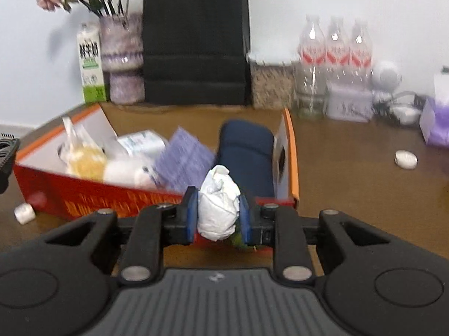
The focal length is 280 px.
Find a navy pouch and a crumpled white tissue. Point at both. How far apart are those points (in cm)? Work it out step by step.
Navy pouch: pixel (247, 150), depth: about 31.9 cm
Crumpled white tissue: pixel (219, 205), depth: about 11.7 cm
Offset across the image: about 3.4 cm
Depth offset = 31.9 - 11.7 = 20.2 cm
Distance = sqrt(offset across the image^2 + depth offset^2) = sqrt(3.4^2 + 20.2^2) = 20.5 cm
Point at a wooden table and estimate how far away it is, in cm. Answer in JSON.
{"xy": [365, 175], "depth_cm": 35.6}
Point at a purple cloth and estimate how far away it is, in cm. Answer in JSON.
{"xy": [186, 161], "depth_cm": 29.0}
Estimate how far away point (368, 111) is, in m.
0.544
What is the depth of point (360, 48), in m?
0.583
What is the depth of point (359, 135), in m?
0.484
